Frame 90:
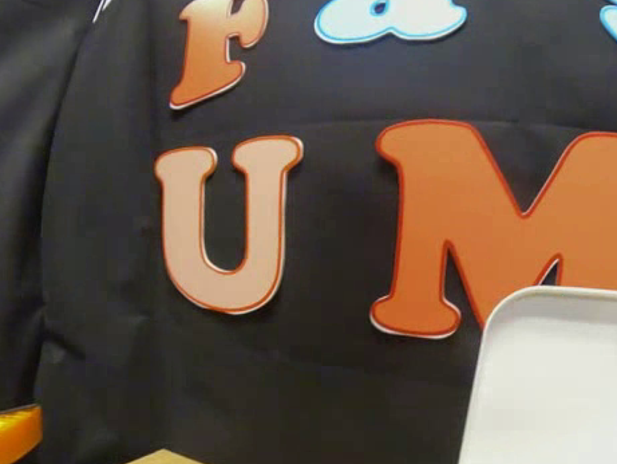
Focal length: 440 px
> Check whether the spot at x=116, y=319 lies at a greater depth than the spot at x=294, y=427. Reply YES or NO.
YES
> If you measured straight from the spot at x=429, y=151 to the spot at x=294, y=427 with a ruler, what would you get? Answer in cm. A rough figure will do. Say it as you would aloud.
fifty-three centimetres
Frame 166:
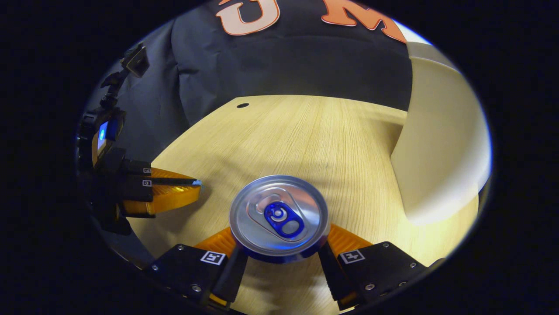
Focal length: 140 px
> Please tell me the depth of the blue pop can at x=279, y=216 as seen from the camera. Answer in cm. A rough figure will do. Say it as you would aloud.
nine centimetres
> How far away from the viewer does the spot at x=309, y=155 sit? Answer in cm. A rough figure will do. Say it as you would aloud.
twenty-seven centimetres
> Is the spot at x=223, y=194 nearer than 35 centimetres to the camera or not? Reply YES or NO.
YES
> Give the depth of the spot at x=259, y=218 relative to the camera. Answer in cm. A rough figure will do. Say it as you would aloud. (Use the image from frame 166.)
nine centimetres
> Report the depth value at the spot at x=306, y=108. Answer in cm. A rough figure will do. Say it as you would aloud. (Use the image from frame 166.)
forty-four centimetres
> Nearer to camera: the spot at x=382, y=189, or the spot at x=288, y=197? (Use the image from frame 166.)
the spot at x=288, y=197
